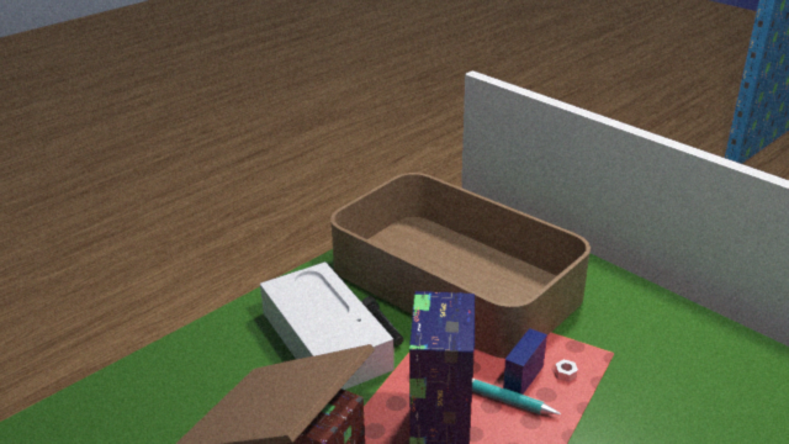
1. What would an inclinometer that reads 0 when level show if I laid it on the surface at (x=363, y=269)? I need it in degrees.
90
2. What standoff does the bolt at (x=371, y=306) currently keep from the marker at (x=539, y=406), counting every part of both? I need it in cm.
11.4
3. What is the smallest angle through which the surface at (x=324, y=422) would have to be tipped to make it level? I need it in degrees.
0
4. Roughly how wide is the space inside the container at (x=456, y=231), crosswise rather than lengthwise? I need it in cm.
20.8
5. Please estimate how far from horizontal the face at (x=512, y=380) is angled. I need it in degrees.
90
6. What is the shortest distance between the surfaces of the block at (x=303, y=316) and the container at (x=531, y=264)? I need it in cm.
3.9
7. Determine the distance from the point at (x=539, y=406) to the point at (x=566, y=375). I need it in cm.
7.6
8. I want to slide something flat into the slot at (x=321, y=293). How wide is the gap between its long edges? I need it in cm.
4.3
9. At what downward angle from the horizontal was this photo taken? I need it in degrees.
32
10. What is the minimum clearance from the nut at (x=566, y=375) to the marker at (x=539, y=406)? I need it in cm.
6.1
